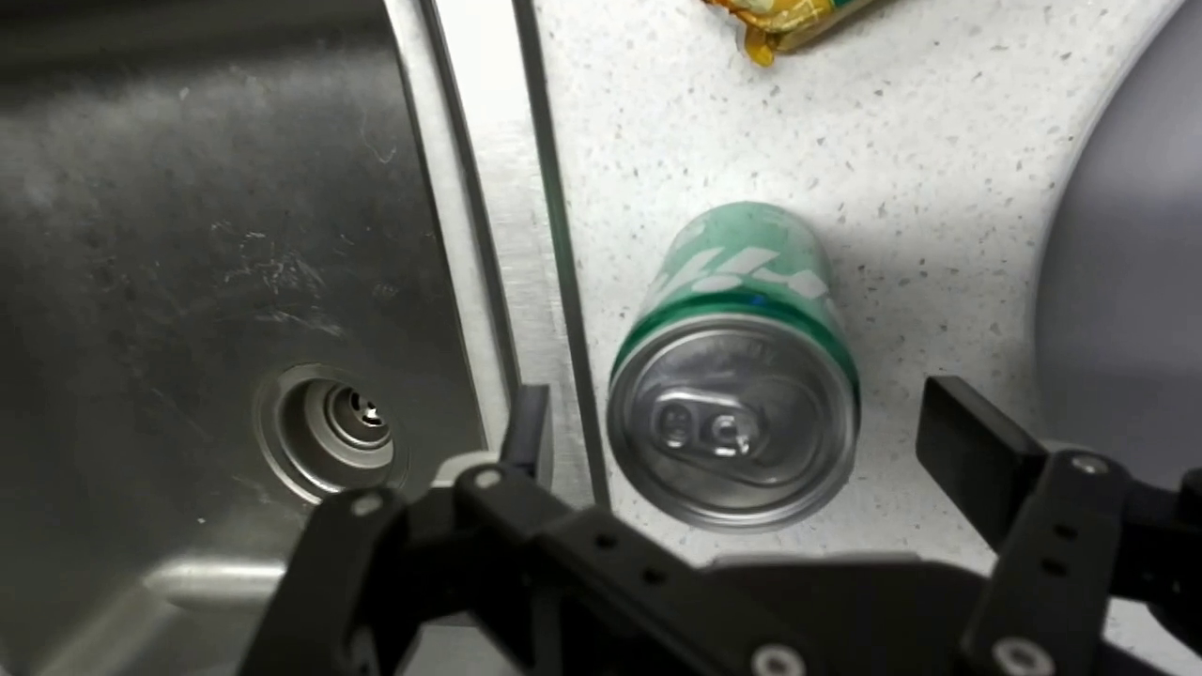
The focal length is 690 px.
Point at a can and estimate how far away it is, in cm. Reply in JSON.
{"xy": [732, 416], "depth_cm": 14.5}
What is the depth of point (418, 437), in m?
0.460
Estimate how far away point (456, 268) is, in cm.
26.3
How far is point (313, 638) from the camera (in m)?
0.080
